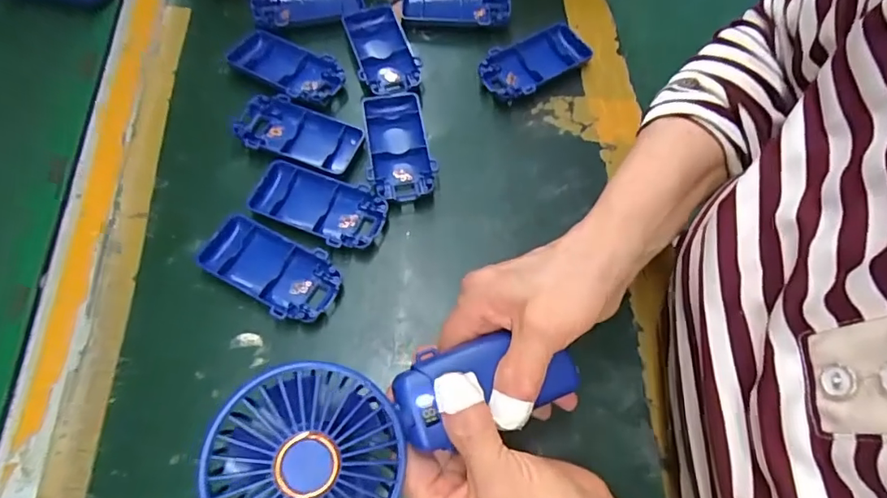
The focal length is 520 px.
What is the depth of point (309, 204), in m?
0.360
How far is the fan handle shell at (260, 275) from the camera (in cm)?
34.7
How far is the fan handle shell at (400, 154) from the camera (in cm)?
39.0
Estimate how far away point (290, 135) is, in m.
0.386
